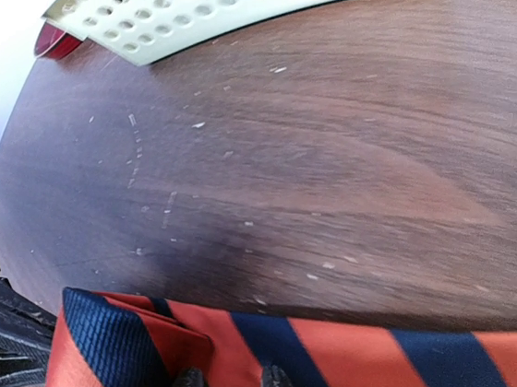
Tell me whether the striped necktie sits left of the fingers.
No
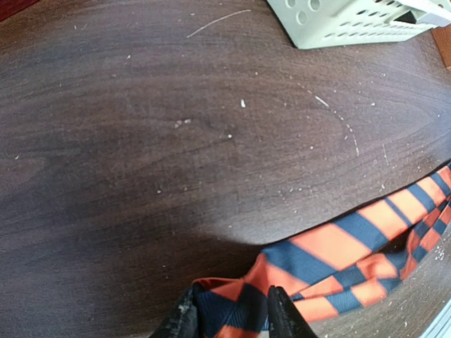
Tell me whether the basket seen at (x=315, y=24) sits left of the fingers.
No
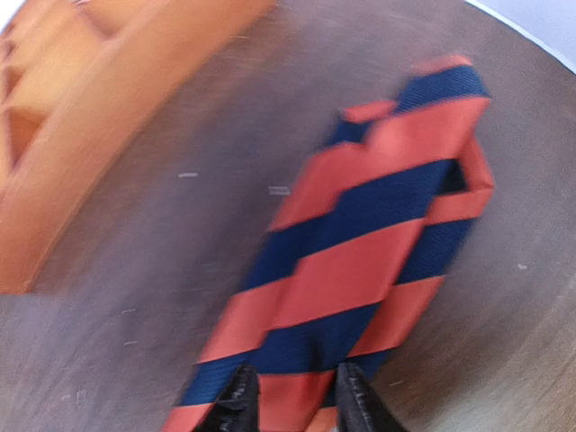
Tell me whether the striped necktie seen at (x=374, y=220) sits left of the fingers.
No
